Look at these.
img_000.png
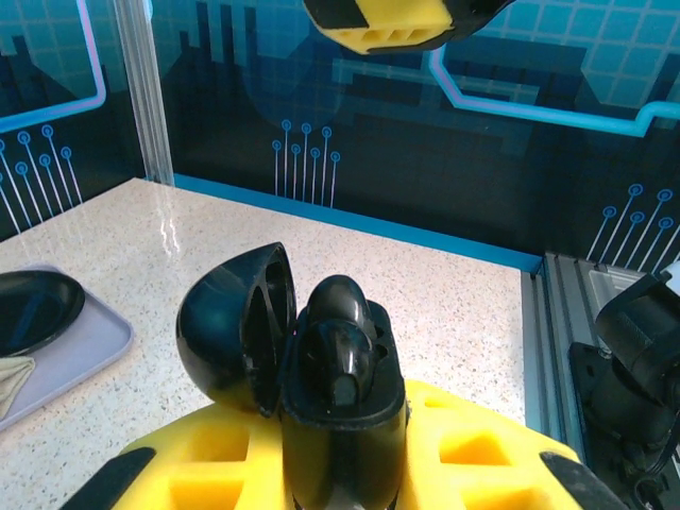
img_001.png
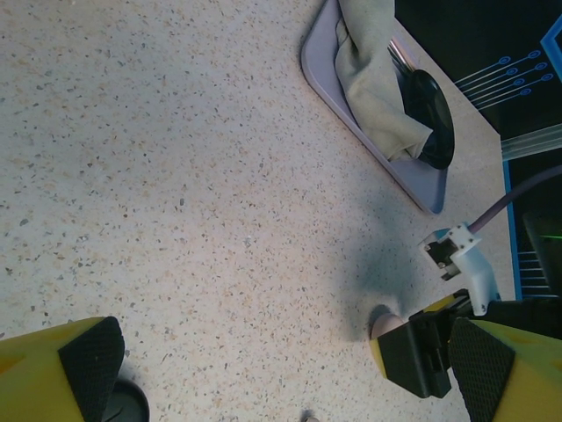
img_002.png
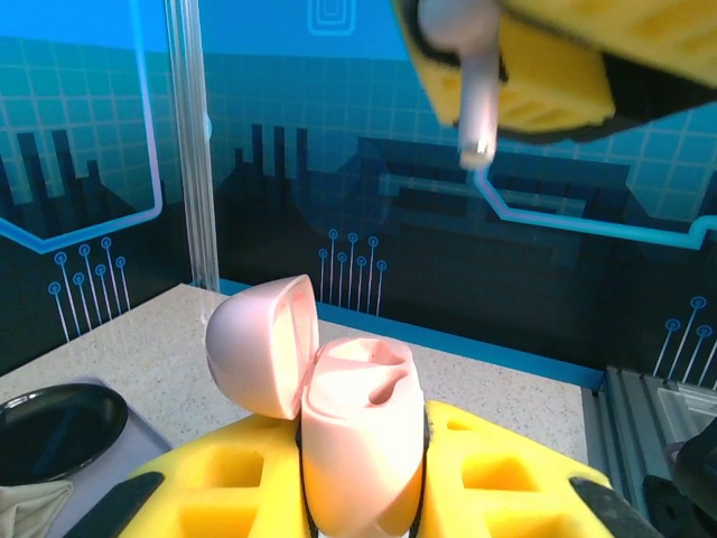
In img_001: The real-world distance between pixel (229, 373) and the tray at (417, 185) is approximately 36 cm.
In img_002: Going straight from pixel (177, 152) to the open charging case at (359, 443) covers 80 cm.
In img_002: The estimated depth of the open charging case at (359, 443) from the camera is 6 cm.
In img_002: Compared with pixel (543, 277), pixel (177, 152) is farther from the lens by 13 cm.
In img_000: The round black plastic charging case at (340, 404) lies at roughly 6 cm from the camera.
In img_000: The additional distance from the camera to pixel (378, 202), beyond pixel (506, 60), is 17 cm.
